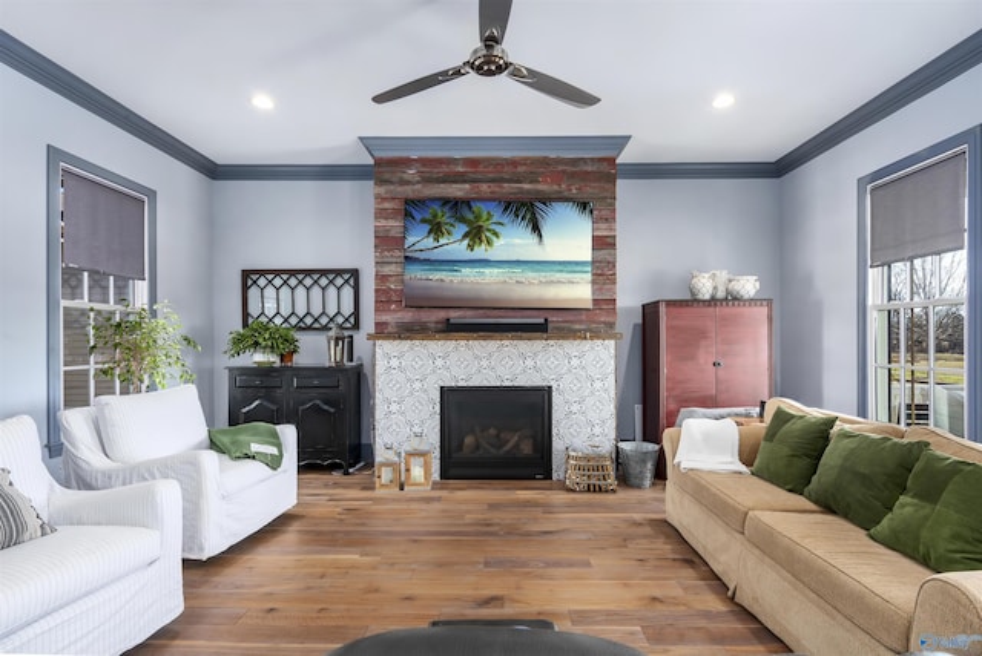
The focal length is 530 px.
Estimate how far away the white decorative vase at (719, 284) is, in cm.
444.9
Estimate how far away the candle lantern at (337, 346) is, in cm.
463.7
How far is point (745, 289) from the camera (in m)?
4.410
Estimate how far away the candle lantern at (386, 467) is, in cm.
409.4
